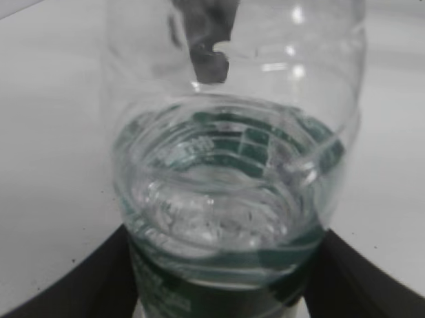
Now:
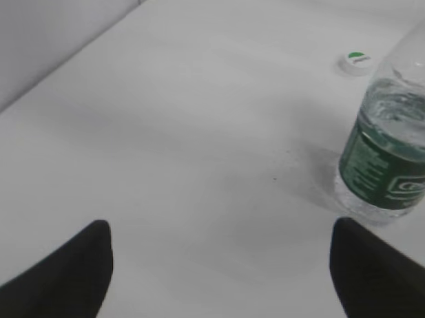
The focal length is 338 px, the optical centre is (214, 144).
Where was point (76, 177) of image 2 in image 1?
out of view
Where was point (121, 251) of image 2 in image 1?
out of view
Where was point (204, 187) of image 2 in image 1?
out of view
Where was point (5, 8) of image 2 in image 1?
out of view
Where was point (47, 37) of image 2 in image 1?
out of view
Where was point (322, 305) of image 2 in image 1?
out of view
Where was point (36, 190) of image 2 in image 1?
out of view
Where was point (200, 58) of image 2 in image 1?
out of view
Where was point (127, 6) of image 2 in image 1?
out of view
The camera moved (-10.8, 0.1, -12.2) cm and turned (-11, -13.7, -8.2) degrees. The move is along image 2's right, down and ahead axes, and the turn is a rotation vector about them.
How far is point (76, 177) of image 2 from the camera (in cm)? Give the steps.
Match in image 1: out of view, so can't triangulate
Depth ≈ 30.4 cm
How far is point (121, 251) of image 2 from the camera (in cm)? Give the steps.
Match in image 1: out of view, so can't triangulate
Depth ≈ 25.4 cm
